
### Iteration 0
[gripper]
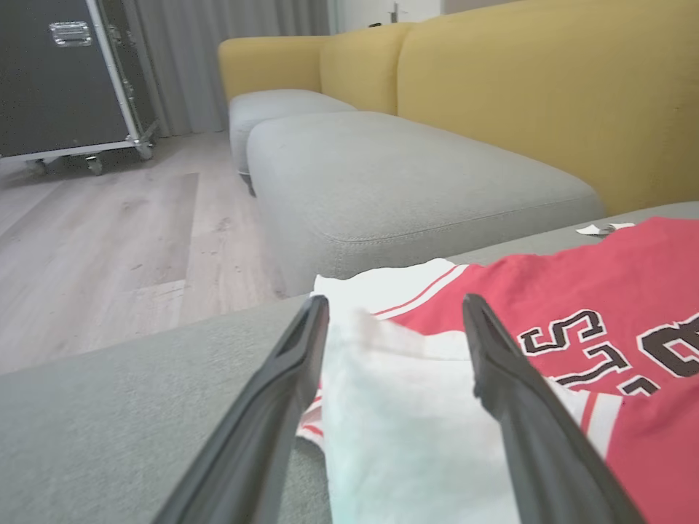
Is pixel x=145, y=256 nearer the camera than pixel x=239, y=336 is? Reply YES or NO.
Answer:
NO
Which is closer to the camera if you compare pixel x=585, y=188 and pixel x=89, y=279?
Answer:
pixel x=585, y=188
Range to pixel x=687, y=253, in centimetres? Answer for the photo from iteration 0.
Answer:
around 26.9 cm

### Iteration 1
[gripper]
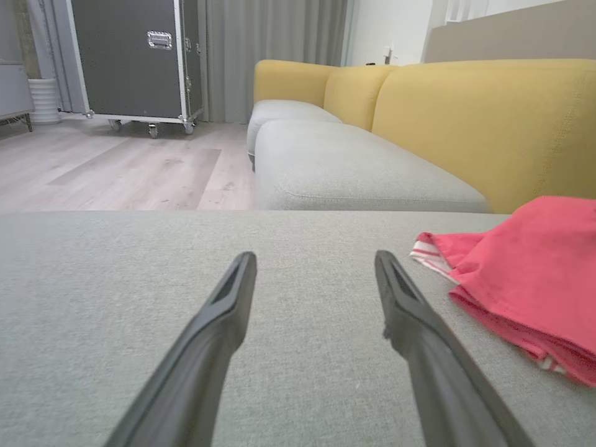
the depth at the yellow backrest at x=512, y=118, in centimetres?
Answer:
around 72.1 cm
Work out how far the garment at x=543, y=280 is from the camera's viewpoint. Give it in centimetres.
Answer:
around 24.0 cm
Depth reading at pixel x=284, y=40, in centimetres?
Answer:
around 324.6 cm
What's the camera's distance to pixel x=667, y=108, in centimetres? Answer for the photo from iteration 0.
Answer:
around 51.8 cm
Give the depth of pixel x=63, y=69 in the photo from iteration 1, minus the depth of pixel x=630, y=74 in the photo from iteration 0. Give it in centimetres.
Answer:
253.3 cm

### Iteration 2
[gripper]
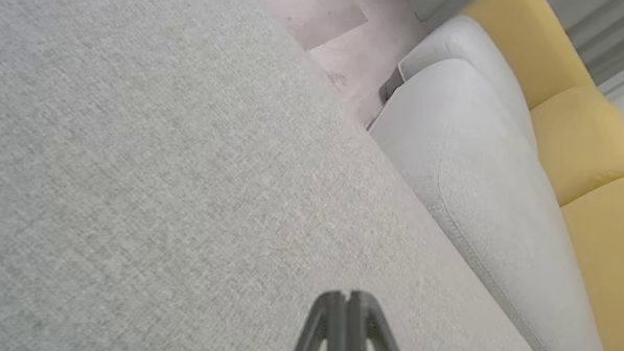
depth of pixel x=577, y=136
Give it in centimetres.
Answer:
around 199.1 cm
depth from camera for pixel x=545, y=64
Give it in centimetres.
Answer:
around 260.6 cm
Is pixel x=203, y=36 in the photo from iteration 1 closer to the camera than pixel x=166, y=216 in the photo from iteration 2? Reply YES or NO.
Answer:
NO
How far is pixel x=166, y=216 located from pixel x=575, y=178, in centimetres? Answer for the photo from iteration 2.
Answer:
around 177.0 cm
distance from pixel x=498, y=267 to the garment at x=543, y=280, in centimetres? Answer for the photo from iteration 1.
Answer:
around 3.8 cm
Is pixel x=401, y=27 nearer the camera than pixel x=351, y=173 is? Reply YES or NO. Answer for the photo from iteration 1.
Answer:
NO
